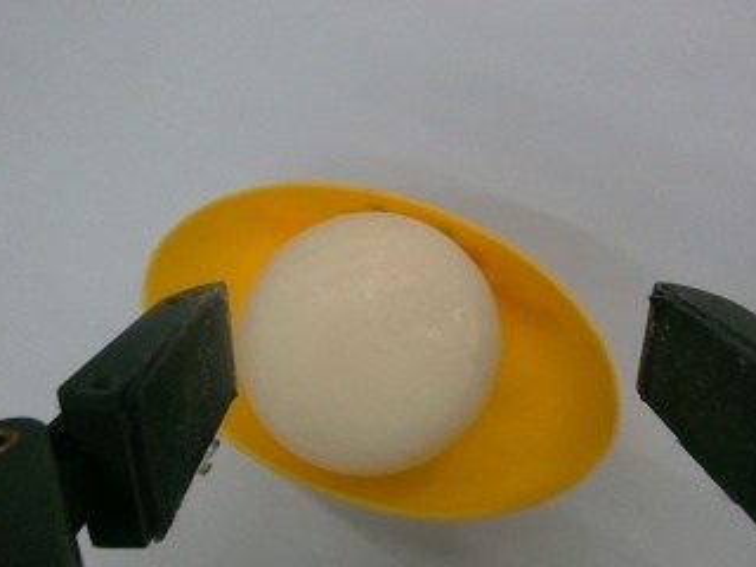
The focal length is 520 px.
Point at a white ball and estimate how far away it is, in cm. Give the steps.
Location: (367, 336)
Edge pixels: (275, 435), (462, 248)
Span in the image = sqrt((462 - 275)**2 + (435 - 248)**2) = 264 px
Physical span ~ 6.5 cm
Depth = focal length * physical span / span in the image = 520 * 6.5 / 264 = 12.8 cm
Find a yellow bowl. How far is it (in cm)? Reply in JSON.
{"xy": [535, 442], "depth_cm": 13.0}
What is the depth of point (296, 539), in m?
0.167
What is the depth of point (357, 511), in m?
0.166
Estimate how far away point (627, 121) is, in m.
0.189
